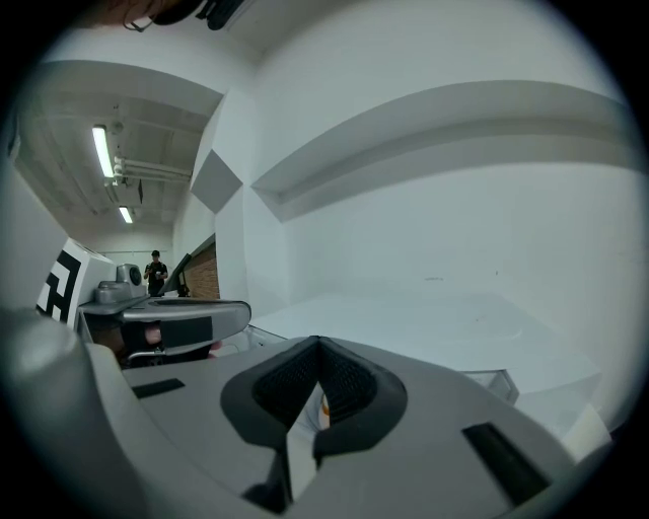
Could you estimate how far the surface at 456,276 is from the camera (cm)?
Answer: 32.5
the surface at 232,229 vs the surface at 352,225, which is further away
Answer: surface at 232,229
Need the closer of the surface at 279,263 and the surface at 329,369 to the camera.
Answer: surface at 329,369
